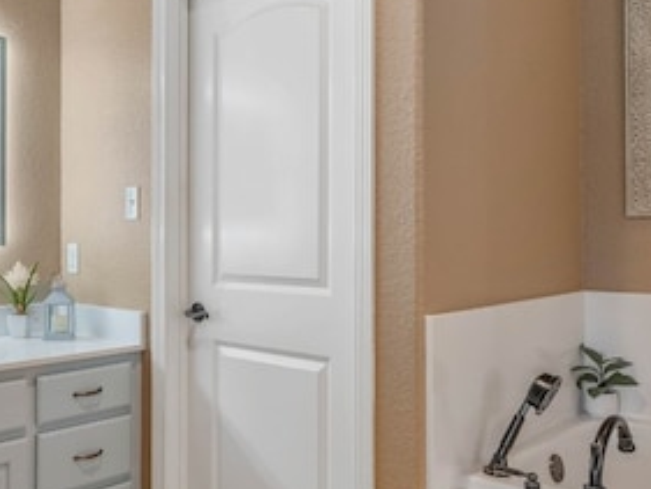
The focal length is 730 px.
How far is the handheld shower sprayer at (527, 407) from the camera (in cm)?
181.9
